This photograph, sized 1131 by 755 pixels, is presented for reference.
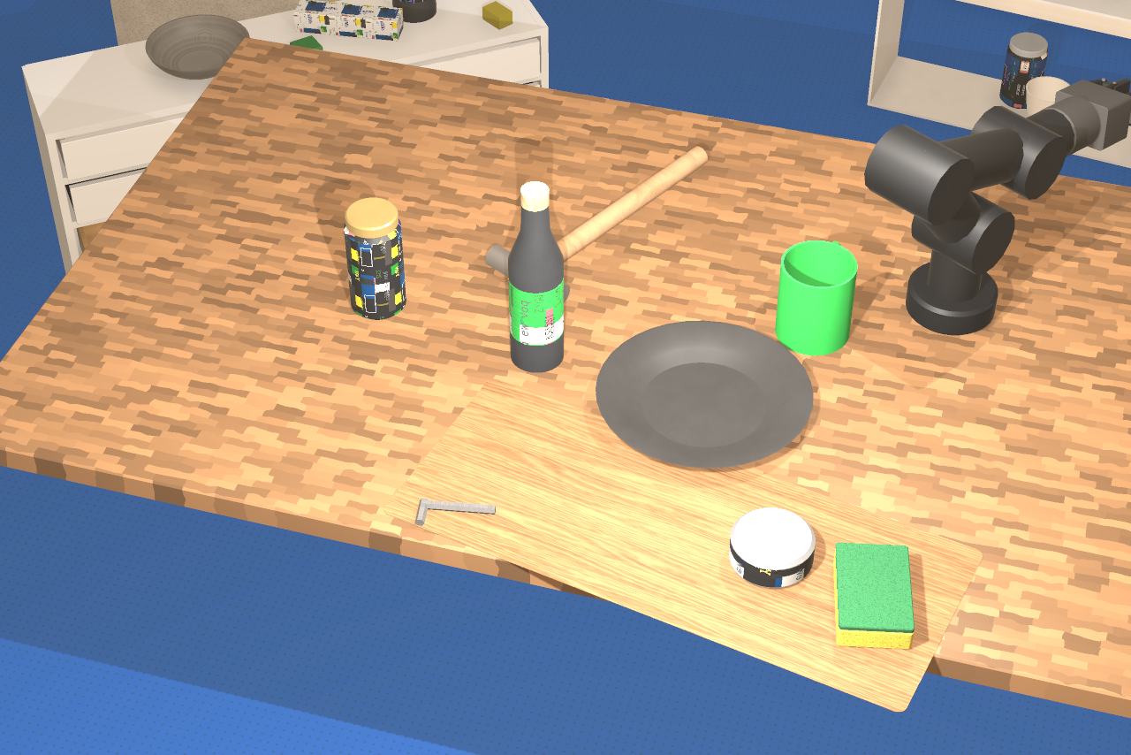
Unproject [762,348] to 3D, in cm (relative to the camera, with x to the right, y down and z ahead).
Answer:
(22.0, -3.2, 228.5)

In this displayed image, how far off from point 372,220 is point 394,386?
18.5cm

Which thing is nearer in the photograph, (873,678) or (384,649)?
(873,678)

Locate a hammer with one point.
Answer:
(613, 211)

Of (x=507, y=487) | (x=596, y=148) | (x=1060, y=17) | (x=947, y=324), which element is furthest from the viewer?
(x=1060, y=17)

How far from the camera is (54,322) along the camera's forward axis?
7.705ft

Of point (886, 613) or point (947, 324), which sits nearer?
point (886, 613)

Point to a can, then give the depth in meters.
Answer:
(771, 547), 2.038 meters

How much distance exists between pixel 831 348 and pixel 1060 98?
408mm

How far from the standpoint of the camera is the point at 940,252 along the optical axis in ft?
7.48

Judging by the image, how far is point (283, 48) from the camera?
2766 mm

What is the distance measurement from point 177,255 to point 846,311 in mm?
792

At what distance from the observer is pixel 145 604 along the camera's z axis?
125.27 inches

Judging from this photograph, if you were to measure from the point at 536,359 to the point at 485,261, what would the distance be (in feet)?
0.63

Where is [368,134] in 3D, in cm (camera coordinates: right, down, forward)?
(-25.2, -30.9, 261.8)

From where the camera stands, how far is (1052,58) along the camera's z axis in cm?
429.7

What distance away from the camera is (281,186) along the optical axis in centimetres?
253.9

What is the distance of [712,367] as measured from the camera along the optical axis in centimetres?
228.3

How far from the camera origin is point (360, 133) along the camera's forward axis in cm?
262.1
